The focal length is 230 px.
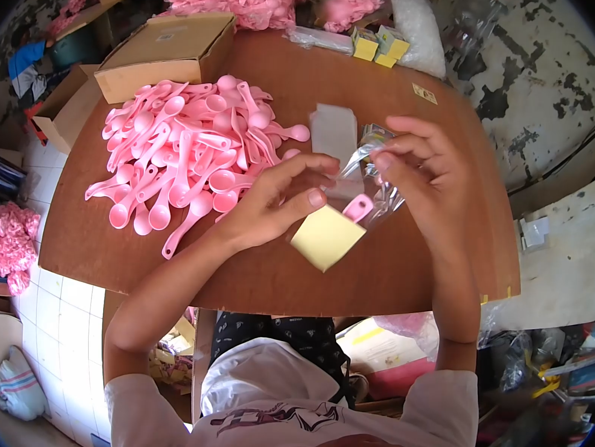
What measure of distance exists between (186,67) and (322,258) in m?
0.393

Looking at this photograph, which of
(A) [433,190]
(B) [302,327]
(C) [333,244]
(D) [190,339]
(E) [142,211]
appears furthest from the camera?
(D) [190,339]

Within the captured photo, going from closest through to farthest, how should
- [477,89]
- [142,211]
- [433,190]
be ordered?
1. [433,190]
2. [142,211]
3. [477,89]

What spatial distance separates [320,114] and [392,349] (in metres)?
1.082

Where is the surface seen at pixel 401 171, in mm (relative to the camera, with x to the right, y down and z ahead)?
(86, -44, 177)

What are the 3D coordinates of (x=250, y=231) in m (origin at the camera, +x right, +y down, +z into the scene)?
(-0.045, 0.008, 0.224)

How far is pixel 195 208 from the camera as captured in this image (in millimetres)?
311

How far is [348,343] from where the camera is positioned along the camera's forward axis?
108.2 centimetres

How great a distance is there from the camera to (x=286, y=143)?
1.283 ft

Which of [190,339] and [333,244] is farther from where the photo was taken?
[190,339]

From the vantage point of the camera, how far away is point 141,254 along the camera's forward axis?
0.289 meters

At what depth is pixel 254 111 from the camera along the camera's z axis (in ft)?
1.164

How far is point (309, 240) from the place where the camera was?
0.267 metres

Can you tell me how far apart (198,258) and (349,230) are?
0.161m

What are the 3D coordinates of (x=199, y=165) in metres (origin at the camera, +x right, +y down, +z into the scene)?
(-0.137, -0.083, 0.301)

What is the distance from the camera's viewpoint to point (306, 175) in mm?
279

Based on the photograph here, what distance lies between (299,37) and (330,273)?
0.637 metres

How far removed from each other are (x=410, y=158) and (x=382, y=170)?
4.2 centimetres

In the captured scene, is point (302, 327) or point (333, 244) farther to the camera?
point (302, 327)

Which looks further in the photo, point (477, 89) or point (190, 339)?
point (477, 89)

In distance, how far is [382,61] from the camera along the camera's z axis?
1.873 feet

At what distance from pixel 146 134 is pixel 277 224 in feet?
0.876

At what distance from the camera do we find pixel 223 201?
1.040ft
